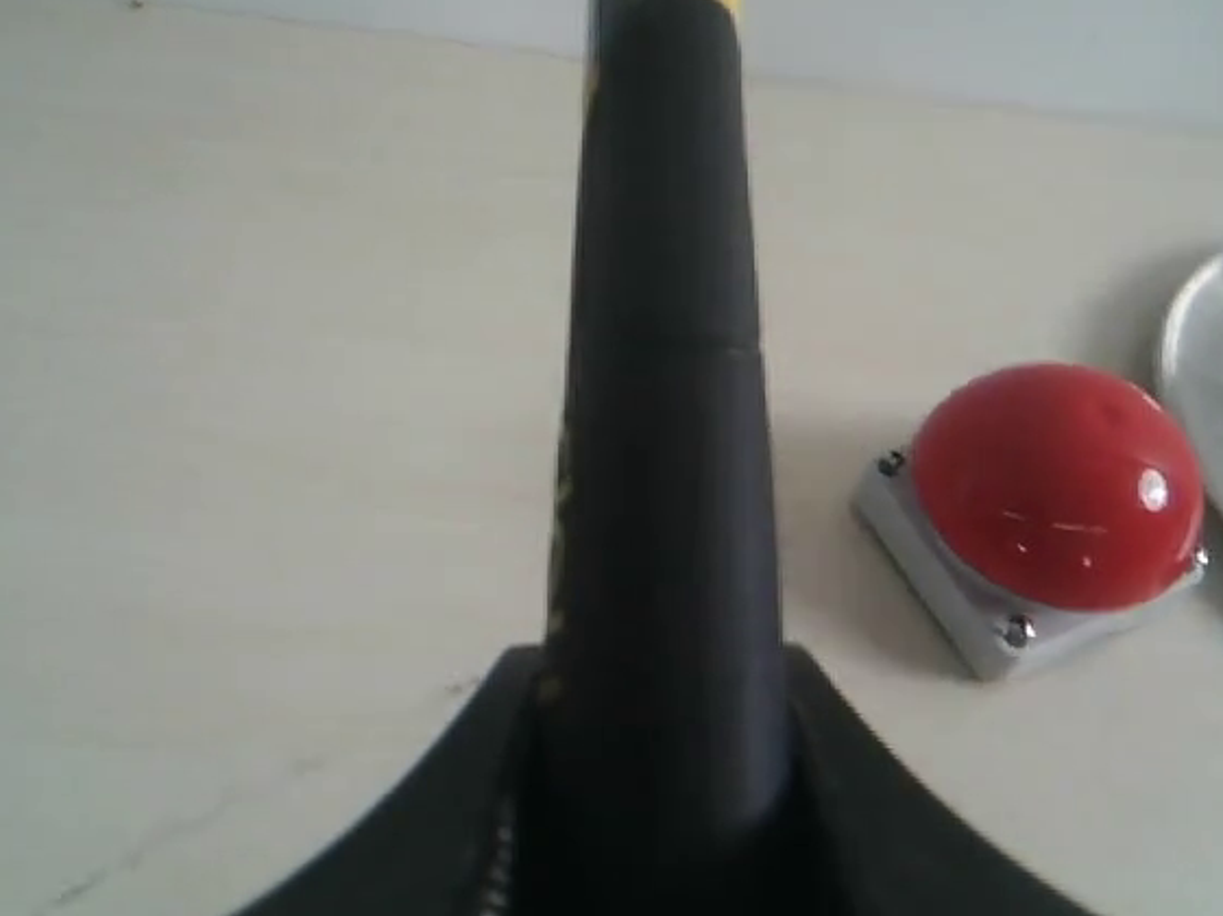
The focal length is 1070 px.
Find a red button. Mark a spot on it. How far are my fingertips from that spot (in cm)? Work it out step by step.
Where the fingertips would meet: at (665, 718), depth ≈ 12.0 cm
Red button: at (1058, 480), depth ≈ 32.2 cm
Ahead = object depth − fingertip depth = 32.2 − 12.0 = 20.2 cm
Right of the fingertips ≈ 12.0 cm
Down from the fingertips ≈ -1.7 cm
Total distance = √(ahead² + right² + down²) = √(20.2² + 12.0² + (-1.7)²) = 23.6 cm
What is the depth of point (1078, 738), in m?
0.344
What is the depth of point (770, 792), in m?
0.084
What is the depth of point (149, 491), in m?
0.366
